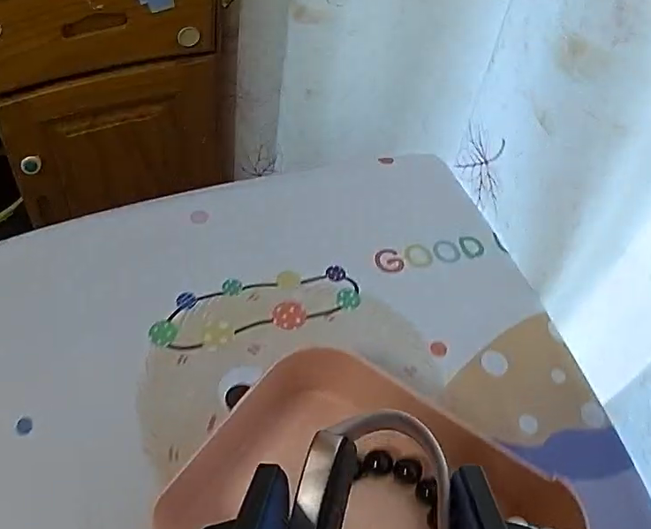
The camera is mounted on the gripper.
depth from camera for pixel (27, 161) About 73.8 cm.
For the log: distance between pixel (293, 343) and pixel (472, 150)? About 20.3 cm.
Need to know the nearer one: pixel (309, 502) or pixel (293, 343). Pixel (309, 502).
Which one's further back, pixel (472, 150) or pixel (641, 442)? Pixel (472, 150).
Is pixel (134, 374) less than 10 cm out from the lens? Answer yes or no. No.
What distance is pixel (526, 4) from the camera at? About 28.6 cm.
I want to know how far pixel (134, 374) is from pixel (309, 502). About 21.8 cm.
